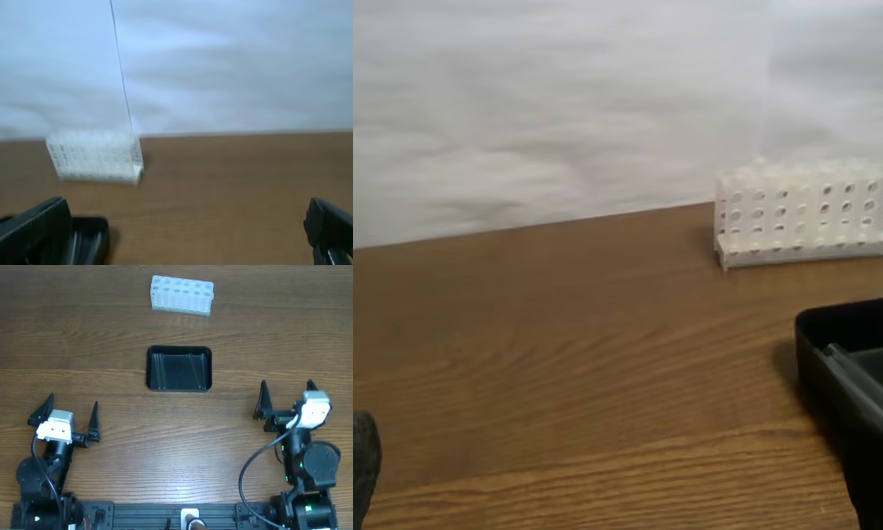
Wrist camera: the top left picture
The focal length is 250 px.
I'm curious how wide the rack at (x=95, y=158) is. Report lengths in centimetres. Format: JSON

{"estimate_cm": 10.2}

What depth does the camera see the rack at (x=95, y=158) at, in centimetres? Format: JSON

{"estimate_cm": 48.2}

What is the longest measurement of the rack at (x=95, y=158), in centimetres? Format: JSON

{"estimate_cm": 18.5}

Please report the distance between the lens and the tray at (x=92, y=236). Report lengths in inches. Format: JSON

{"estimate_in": 14.5}

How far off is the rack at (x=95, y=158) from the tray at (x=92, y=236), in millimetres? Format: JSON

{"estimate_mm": 161}

